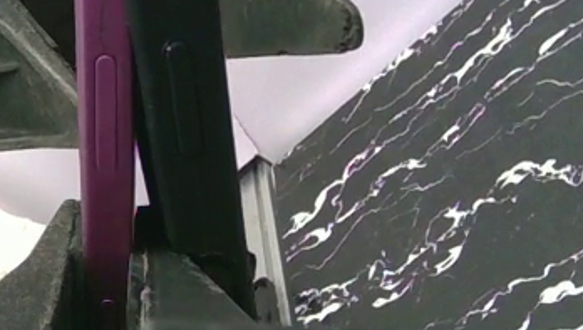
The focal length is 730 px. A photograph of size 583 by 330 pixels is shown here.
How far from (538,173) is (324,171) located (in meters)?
0.24

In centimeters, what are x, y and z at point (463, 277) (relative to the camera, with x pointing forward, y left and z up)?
(51.1, -10.9, -7.3)

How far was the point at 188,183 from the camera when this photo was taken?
0.347 feet

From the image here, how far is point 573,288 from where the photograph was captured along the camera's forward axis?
45.0 centimetres

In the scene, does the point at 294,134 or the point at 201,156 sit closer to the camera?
the point at 201,156

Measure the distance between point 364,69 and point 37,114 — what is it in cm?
60.5

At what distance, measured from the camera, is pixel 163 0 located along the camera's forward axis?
93mm

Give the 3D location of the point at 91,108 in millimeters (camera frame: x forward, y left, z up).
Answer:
(98, 28, 8)

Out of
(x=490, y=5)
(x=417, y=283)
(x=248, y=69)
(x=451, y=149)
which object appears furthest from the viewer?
(x=248, y=69)

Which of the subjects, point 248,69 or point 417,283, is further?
point 248,69

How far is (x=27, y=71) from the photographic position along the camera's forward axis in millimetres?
189

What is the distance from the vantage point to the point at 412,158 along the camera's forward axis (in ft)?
2.07

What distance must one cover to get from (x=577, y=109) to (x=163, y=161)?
0.48 m

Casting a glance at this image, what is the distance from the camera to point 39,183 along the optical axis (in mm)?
809

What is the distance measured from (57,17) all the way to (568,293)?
1.106ft

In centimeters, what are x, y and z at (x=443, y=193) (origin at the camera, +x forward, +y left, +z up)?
(57.7, -11.0, -2.1)

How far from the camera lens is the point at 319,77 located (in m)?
0.78

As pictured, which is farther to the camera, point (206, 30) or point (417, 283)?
point (417, 283)

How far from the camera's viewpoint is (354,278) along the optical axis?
590mm

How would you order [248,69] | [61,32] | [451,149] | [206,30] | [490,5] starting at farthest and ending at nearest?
[248,69] → [490,5] → [451,149] → [61,32] → [206,30]

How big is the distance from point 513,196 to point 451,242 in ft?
0.17

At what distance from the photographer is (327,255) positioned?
63.4 centimetres

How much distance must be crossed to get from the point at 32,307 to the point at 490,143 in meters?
0.52
